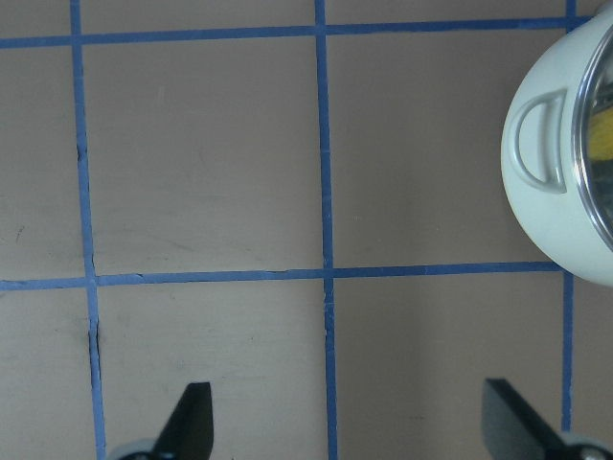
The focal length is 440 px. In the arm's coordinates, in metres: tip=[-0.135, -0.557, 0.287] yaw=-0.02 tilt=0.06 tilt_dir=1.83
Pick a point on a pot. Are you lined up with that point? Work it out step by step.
Pot: pixel (558, 125)
Going straight down, the gripper lands at: (326, 275)
Offset right in the image ≈ 0.165 m
Offset up in the image ≈ 0.124 m
Image right, in the arm's axes = (cos(yaw), sin(yaw)) = (cos(-0.02), sin(-0.02)) = (1.000, -0.020)
Image up, in the arm's axes = (-sin(yaw), cos(yaw)) = (0.020, 1.000)
Move = offset right × image right + offset up × image up = 0.165 × (1.000, -0.020) + 0.124 × (0.020, 1.000) = (0.167, 0.121) m
Target = tip + move = (-0.135, -0.557) + (0.167, 0.121) = (0.032, -0.436) m
Distance to move = √(0.167² + 0.121²) = 0.206 m
Lined up (within 0.02 m)? 0.206 ≥ 0.02, so no
